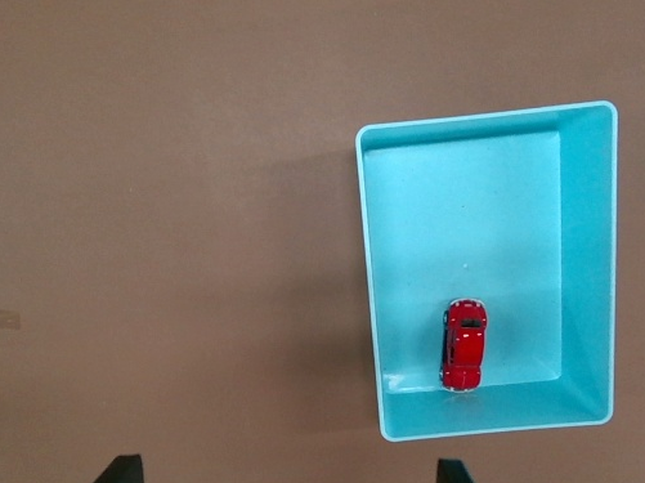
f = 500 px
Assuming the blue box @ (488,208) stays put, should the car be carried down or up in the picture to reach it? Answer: up
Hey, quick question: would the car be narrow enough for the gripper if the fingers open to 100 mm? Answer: yes
